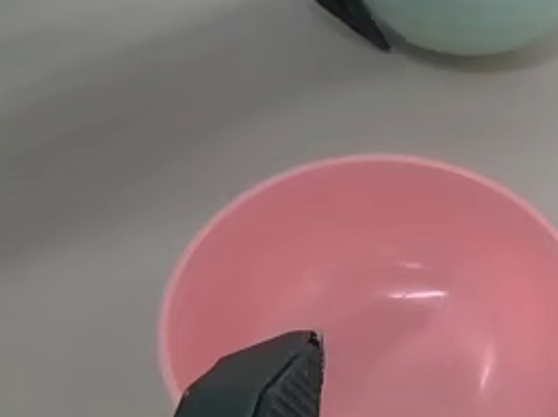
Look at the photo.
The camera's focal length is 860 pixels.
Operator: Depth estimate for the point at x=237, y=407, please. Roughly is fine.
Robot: Around 8 cm.
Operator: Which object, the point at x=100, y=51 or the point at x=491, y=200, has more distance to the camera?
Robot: The point at x=100, y=51.
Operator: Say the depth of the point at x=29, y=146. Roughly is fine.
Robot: Around 40 cm.
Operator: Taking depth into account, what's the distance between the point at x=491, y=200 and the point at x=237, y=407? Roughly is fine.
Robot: Around 23 cm.
